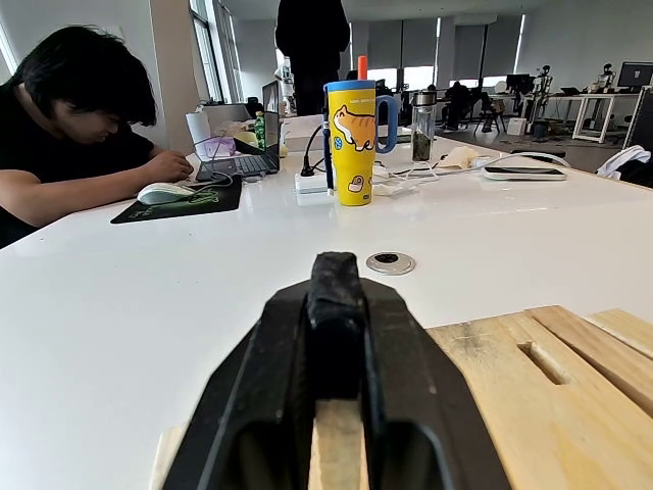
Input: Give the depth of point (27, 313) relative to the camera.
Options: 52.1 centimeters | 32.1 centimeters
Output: 32.1 centimeters
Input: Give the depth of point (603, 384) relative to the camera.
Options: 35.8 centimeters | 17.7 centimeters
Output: 17.7 centimeters
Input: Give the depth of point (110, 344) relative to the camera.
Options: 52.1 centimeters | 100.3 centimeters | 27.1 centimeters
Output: 27.1 centimeters
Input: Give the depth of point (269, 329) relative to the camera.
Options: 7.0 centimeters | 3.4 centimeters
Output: 7.0 centimeters
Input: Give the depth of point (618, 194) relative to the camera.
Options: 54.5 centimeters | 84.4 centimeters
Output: 54.5 centimeters
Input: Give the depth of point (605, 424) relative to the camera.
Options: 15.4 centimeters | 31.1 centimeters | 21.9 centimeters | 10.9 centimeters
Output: 15.4 centimeters
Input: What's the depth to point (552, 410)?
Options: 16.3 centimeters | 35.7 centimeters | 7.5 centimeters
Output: 16.3 centimeters
